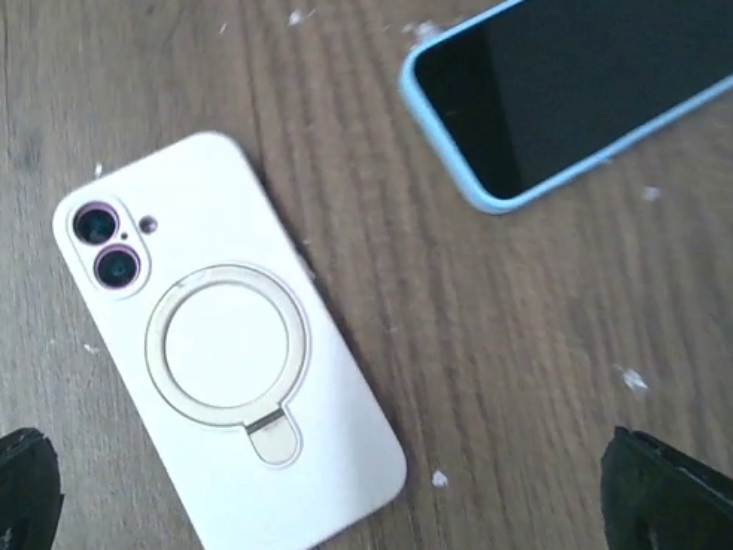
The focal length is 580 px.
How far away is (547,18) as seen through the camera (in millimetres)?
241

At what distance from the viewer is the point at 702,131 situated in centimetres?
25.6

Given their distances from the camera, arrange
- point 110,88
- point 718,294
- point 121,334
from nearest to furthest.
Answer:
point 121,334 → point 110,88 → point 718,294

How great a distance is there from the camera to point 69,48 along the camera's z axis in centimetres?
22.5

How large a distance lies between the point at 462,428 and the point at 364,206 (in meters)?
0.093

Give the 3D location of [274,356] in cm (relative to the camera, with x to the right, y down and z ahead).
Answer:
(-3.3, 2.9, 20.7)

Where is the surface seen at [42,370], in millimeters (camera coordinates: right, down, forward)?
(-119, 35, 206)

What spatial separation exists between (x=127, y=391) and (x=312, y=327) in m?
0.072

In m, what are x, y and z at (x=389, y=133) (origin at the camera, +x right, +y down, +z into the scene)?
(0.009, -0.058, 0.237)

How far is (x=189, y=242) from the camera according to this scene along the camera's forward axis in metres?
0.208

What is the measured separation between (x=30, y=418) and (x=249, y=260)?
98 mm

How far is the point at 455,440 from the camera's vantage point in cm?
22.2

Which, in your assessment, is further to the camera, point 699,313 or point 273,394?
point 699,313

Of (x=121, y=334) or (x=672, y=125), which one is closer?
(x=121, y=334)

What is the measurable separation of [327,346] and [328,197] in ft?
0.196

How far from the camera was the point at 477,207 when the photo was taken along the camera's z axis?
237mm

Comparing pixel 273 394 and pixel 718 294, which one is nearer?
pixel 273 394

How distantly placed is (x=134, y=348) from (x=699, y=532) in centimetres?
17.5

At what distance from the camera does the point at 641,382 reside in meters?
0.235

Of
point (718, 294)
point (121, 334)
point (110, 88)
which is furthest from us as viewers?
point (718, 294)

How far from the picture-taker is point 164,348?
0.660 ft

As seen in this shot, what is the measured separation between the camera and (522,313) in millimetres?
233

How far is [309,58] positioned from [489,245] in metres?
0.106
